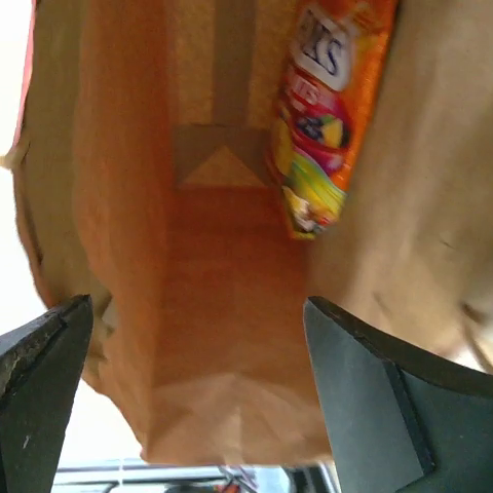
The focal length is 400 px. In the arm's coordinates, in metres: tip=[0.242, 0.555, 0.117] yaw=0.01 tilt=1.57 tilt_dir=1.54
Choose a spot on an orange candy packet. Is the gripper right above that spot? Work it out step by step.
Orange candy packet: pixel (328, 113)
Going straight down, the gripper lands at: (456, 308)
Offset right in the picture ≈ -0.001 m
Offset up in the picture ≈ 0.144 m
Picture right, in the arm's axes = (cos(yaw), sin(yaw)) = (cos(0.01), sin(0.01)) = (1.000, 0.010)
Picture up, in the arm's axes = (-sin(yaw), cos(yaw)) = (-0.010, 1.000)
Move = offset right × picture right + offset up × picture up = -0.001 × (1.000, 0.010) + 0.144 × (-0.010, 1.000) = (-0.002, 0.144) m
Goal = tip + move = (0.242, 0.555) + (-0.002, 0.144) = (0.240, 0.699) m
Distance to move = √((-0.002)² + 0.144²) = 0.144 m
Lined up (within 0.02 m)? 0.144 ≥ 0.02, so no
